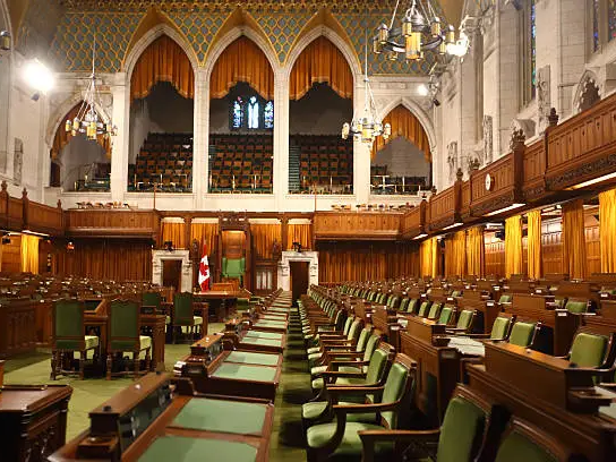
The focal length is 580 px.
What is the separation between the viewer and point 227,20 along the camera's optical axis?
22.9 metres

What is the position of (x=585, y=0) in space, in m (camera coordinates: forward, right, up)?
(12.26, 5.83, 4.84)

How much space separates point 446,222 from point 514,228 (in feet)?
6.70

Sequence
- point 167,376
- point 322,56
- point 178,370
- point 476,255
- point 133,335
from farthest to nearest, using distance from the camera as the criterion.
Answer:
point 322,56 → point 476,255 → point 133,335 → point 178,370 → point 167,376

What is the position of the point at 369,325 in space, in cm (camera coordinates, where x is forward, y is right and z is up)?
(474, 51, -77)

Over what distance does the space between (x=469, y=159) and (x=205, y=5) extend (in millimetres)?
12099

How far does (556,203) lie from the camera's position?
1099 centimetres

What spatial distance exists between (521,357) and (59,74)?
79.3 feet

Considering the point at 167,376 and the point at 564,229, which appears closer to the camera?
the point at 167,376

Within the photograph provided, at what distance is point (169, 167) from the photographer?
82.5ft

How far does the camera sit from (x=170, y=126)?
29124 millimetres

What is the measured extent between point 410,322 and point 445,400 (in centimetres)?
86

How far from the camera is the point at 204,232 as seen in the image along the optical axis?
20.5 m

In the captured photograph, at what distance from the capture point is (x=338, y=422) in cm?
277

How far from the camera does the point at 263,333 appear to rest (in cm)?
543

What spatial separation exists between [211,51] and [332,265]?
1017 centimetres

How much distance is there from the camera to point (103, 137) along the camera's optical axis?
22101 millimetres

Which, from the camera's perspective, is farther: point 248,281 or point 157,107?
point 157,107

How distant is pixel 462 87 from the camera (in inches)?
757

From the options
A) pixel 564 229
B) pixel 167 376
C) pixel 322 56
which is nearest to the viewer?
pixel 167 376

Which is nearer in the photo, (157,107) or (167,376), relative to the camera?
(167,376)

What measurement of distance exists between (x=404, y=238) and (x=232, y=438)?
706 inches

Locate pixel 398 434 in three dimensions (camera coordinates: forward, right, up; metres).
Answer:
(2.31, 0.36, -0.81)
